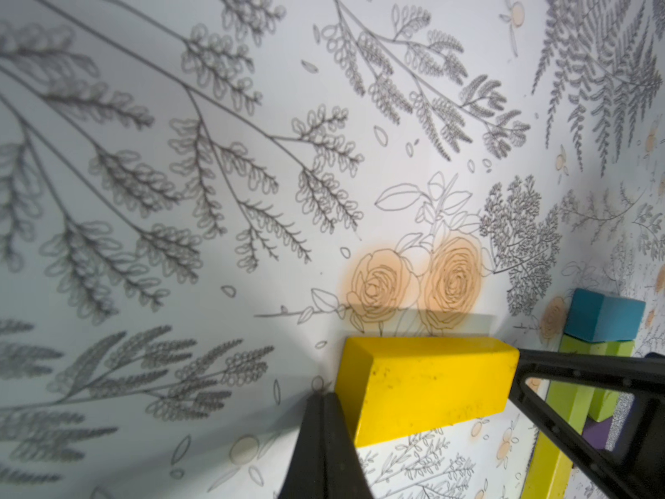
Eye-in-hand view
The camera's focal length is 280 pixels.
Prompt: How far is the teal block @ [603, 319] beyond point [100, 426] as seen from the camera?
Response: 4.8 in

Prompt: Say how far point [100, 426] is from the teal block @ [603, 319].
Response: 10.0 in

Prompt: Say whether point [185, 30] is located less than 1 in from the camera that shot this.
Response: No

Prompt: Q: distance between point [165, 131] and point [241, 195]?
Response: 0.8 in

Prompt: Does point [527, 424] or point [262, 253] sit farther from the camera?
Response: Point [527, 424]

Prompt: For this image, is point [241, 195] less than 1.8 in away from the camera?
Response: No

Prompt: Tell me how far into the scene point [165, 131] sits, measured from the camera.
Response: 2.4 in

Prompt: i need the depth for point [204, 83]
Response: 2.5 in

